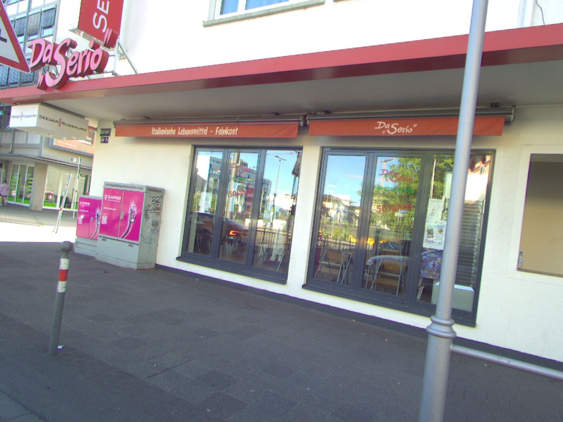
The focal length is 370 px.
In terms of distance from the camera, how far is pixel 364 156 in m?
6.15

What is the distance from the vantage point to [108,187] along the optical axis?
8.39 meters

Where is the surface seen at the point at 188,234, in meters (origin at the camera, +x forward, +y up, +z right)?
(7.94, -0.48, -1.97)

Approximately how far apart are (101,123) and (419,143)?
7.78m

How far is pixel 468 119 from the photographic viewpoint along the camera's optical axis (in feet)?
6.56

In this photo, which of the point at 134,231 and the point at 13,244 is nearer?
the point at 134,231

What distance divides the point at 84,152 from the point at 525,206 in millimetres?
28000

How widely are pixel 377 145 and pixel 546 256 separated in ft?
11.7

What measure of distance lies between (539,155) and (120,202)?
767cm

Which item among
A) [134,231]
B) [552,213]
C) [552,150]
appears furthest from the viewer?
[134,231]

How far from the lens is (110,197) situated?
27.5ft

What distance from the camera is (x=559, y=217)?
6360 mm

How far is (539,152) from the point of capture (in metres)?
4.89

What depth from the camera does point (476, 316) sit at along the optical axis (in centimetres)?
509

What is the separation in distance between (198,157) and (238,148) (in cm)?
107

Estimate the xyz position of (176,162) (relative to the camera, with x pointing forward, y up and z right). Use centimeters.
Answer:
(819, 102, -230)

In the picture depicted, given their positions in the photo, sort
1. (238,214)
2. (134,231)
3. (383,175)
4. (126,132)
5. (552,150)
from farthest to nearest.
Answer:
(238,214) > (126,132) > (134,231) > (383,175) > (552,150)

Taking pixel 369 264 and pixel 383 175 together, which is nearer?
pixel 383 175

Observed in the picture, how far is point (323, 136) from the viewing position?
601 centimetres

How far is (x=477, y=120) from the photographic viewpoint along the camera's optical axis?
200 cm

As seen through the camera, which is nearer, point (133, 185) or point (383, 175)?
point (383, 175)

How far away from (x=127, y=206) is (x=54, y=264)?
1755 mm

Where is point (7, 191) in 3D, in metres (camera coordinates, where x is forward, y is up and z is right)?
(24.61, 1.23, -17.93)
